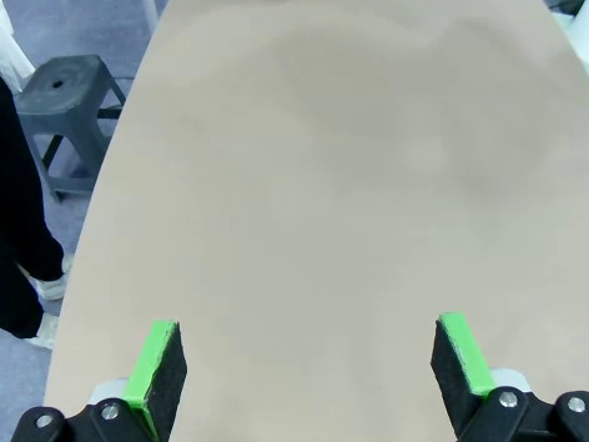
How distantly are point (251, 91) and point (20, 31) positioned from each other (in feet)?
8.065

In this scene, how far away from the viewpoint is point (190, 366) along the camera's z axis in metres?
0.333

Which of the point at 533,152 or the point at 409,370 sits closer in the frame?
the point at 409,370

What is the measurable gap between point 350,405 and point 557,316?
19.5cm

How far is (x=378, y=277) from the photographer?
369 mm

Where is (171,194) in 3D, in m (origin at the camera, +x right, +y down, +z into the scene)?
(-0.117, -0.025, 0.419)

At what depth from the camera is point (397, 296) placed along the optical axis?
1.177ft

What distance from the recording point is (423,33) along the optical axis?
54.5 cm

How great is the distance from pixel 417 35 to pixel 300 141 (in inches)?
9.54

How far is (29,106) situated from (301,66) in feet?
3.482

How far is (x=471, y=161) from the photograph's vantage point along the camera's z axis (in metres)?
0.431

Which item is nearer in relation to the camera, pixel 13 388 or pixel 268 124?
pixel 268 124

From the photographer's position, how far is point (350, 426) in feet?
1.005

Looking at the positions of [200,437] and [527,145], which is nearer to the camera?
[200,437]

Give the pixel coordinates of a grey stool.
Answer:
(66, 103)

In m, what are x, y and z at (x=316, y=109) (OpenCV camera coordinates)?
(0.023, -0.118, 0.470)

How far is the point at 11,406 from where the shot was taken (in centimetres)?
111.3

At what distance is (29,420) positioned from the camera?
0.086m
